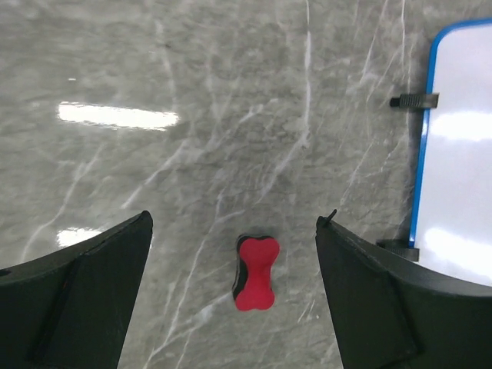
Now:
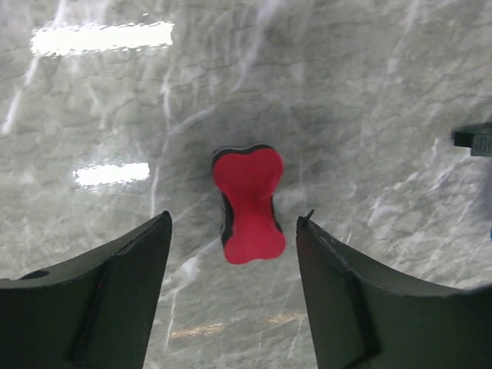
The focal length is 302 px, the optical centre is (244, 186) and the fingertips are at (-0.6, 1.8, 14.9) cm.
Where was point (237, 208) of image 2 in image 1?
[250, 272]
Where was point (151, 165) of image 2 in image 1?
[199, 239]
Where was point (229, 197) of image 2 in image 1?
[247, 265]
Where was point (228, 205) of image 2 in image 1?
[244, 269]
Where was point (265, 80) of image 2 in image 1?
[274, 200]
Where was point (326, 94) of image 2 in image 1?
[306, 212]
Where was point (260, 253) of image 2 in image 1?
[258, 304]
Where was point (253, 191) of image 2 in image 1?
[261, 263]
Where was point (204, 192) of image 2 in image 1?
[227, 260]
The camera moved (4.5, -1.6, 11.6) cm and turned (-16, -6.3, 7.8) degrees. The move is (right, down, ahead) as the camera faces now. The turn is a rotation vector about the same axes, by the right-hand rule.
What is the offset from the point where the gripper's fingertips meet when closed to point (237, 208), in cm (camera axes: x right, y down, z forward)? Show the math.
Match in image 1: (250, 272)
Lens distortion: small
Without the rotation = (250, 272) rotated by (16, 6.3, -7.8) degrees = (288, 182)
Disparity in x = 288 - 237 = 51 px
Pixels from centre = 288 - 244 = 44 px
Depth = (focal length × move right - pixels from centre × move ahead) / disparity = (302 × 4.5 - 44 × 11.6) / 51 = (1359 - 510.4) / 51 = 848.6 / 51 = 16.6 cm
Right of the camera = (x - centre x) × depth / focal length = (237 - 244) × 16.6 / 302 = -0.4 cm
Down from the camera = (y - centre y) × depth / focal length = (208 - 186) × 16.6 / 302 = 1.2 cm
Offset = (right, down, depth) - fingertips = (-0.4, 1.2, 16.6) - (-0.6, 1.8, 14.9) = (0.2, -0.6, 1.7) cm
Is that point where the fingertips would close? no
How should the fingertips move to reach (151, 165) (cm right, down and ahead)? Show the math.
Match in image 1: (199, 239)
Lens distortion: small
Without the rotation = (199, 239) rotated by (16, 6.3, -7.8) degrees = (235, 157)
Disparity in x = 235 - 151 = 84 px
Pixels from centre = 235 - 244 = -9 px
Depth = (focal length × move right - pixels from centre × move ahead) / disparity = (302 × 4.5 - (-9) × 11.6) / 84 = (1359 - (-104.4)) / 84 = 1463.4 / 84 = 17.4 cm
Right of the camera = (x - centre x) × depth / focal length = (151 - 244) × 17.4 / 302 = -5.4 cm
Down from the camera = (y - centre y) × depth / focal length = (165 - 186) × 17.4 / 302 = -1.2 cm
Offset = (right, down, depth) - fingertips = (-5.4, -1.2, 17.4) - (-0.6, 1.8, 14.9) = (-4.8, -3.0, 2.5) cm
Is that point where the fingertips would close? no
